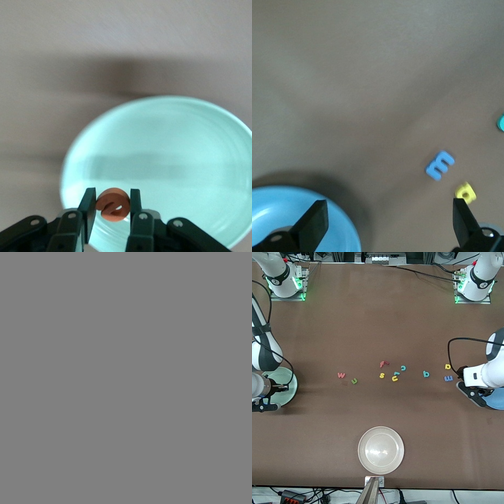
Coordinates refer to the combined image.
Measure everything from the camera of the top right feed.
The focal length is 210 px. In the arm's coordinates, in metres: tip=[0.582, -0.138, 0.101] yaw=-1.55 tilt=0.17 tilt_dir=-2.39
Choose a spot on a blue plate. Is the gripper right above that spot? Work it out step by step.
Blue plate: pixel (260, 213)
Spot straight below the gripper: (386, 153)
Gap right in the picture ≈ -0.159 m
Gap up in the picture ≈ -0.068 m
Picture right, in the arm's axes = (cos(yaw), sin(yaw)) = (cos(-1.55), sin(-1.55)) = (0.021, -1.000)
Picture up, in the arm's axes = (-sin(yaw), cos(yaw)) = (1.000, 0.021)
Move = gap right × picture right + gap up × picture up = -0.159 × (0.021, -1.000) + (-0.068) × (1.000, 0.021) = (-0.071, 0.158) m
Target = tip + move = (0.582, -0.138) + (-0.071, 0.158) = (0.511, 0.020) m
Distance to move = √((-0.071)² + 0.158²) = 0.173 m
Lined up (within 0.02 m)? 0.173 ≥ 0.02, so no
